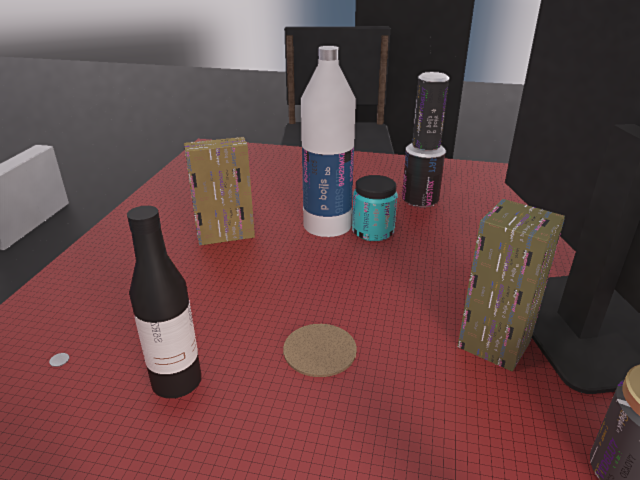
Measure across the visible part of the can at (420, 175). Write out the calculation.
Physical size ≈ 6.9 cm
Edges: (404, 174), (441, 177)
Size in pixels = √((441 - 404)² + (177 - 174)²) = 37 px
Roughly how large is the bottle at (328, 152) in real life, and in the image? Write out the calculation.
Physical size ≈ 31.5 cm
Edges: (328, 46), (328, 236)
Size in pixels = 236 - 46 = 190 px
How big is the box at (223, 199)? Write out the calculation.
Physical size ≈ 17.6 cm
Edges: (215, 140), (229, 240)
Size in pixels = √((229 - 215)² + (240 - 140)²) = 101 px
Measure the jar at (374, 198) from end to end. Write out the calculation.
Physical size ≈ 11.2 cm
Edges: (373, 240), (376, 175)
Size in pixels = √((376 - 373)² + (240 - 175)²) = 65 px
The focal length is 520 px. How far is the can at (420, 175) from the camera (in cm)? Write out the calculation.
Depth = focal length × physical size / size in pixels = 520 × 6.9 / 37 = 97.0 cm
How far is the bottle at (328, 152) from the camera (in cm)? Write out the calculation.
Depth = focal length × physical size / size in pixels = 520 × 31.5 / 190 = 86.2 cm
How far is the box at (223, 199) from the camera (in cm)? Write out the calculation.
Depth = focal length × physical size / size in pixels = 520 × 17.6 / 101 = 90.6 cm
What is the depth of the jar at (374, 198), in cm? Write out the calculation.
Depth = focal length × physical size / size in pixels = 520 × 11.2 / 65 = 89.6 cm
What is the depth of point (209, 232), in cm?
89.0
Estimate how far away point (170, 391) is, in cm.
60.4
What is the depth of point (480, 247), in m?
0.597
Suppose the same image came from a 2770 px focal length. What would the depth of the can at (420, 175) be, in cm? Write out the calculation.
Depth = focal length × physical size / size in pixels = 2770 × 6.9 / 37 = 516.6 cm
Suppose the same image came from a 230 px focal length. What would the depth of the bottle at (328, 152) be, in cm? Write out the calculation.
Depth = focal length × physical size / size in pixels = 230 × 31.5 / 190 = 38.1 cm
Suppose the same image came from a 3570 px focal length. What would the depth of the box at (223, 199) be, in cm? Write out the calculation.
Depth = focal length × physical size / size in pixels = 3570 × 17.6 / 101 = 622.1 cm
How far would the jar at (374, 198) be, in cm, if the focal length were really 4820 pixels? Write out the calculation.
Depth = focal length × physical size / size in pixels = 4820 × 11.2 / 65 = 830.5 cm
